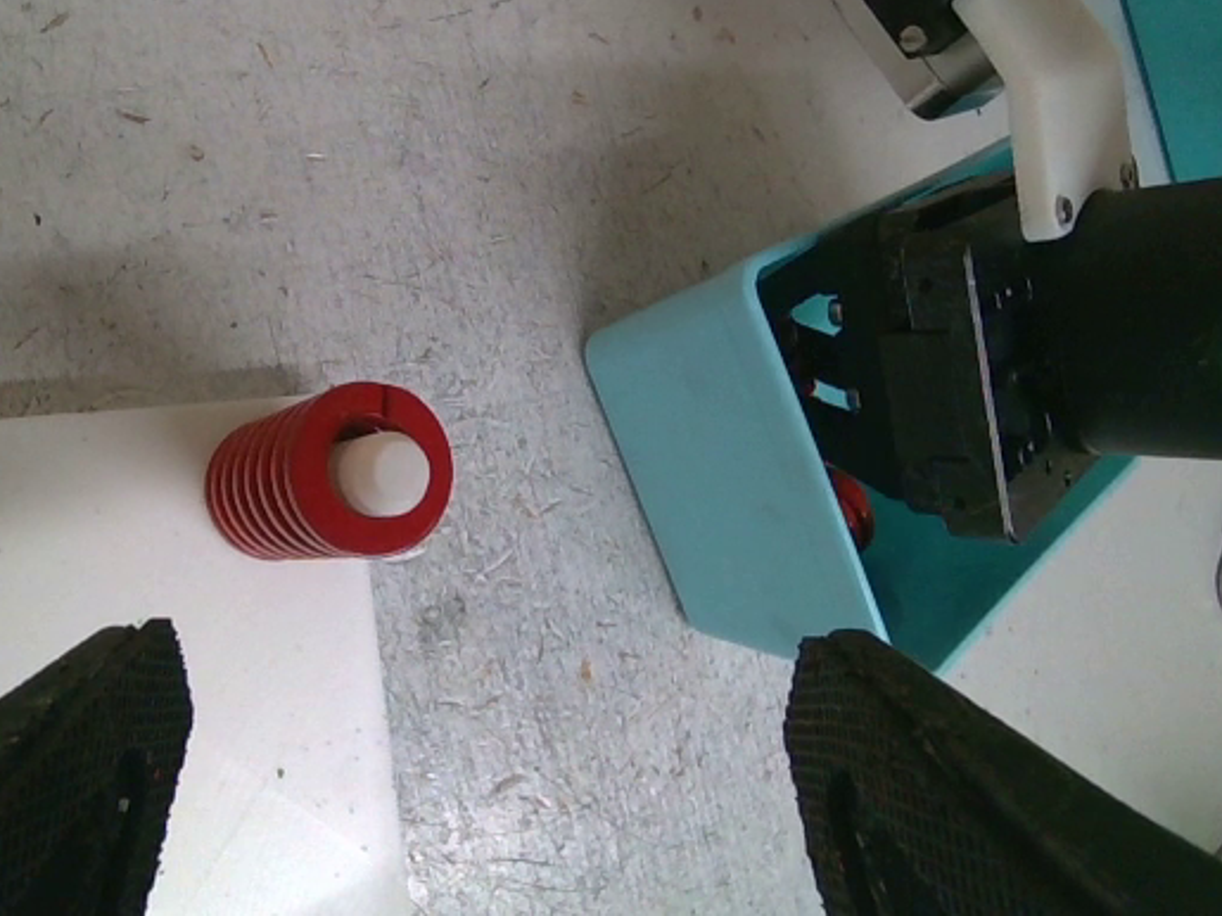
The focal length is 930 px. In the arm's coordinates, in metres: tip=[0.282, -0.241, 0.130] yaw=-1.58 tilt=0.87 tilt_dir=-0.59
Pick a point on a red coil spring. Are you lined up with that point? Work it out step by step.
Red coil spring: at (333, 475)
Where the gripper would land, going straight down: (212, 640)
Offset right in the image ~ 0.004 m
Offset up in the image ~ 0.027 m
Image right, in the arm's axes = (cos(yaw), sin(yaw)) = (cos(-1.58), sin(-1.58)) = (-0.009, -1.000)
Image up, in the arm's axes = (-sin(yaw), cos(yaw)) = (1.000, -0.009)
Move = offset right * image right + offset up * image up = 0.004 * (-0.009, -1.000) + 0.027 * (1.000, -0.009) = (0.027, -0.004) m
New position = tip + move = (0.282, -0.241) + (0.027, -0.004) = (0.309, -0.245) m
Length of the move = sqrt(0.027**2 + (-0.004)**2) = 0.027 m
Lined up (within 0.02 m)? 0.027 >= 0.02, so no
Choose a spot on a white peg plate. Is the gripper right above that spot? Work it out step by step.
White peg plate: at (5, 587)
Where the gripper would land, going straight down: (212, 640)
Offset right in the image ~ -0.038 m
Offset up in the image ~ 0.010 m
Image right, in the arm's axes = (cos(yaw), sin(yaw)) = (cos(-1.58), sin(-1.58)) = (-0.009, -1.000)
Image up, in the arm's axes = (-sin(yaw), cos(yaw)) = (1.000, -0.009)
Move = offset right * image right + offset up * image up = -0.038 * (-0.009, -1.000) + 0.010 * (1.000, -0.009) = (0.010, 0.038) m
New position = tip + move = (0.282, -0.241) + (0.010, 0.038) = (0.292, -0.203) m
Length of the move = sqrt(0.010**2 + 0.038**2) = 0.039 m
Lined up (within 0.02 m)? 0.039 >= 0.02, so no
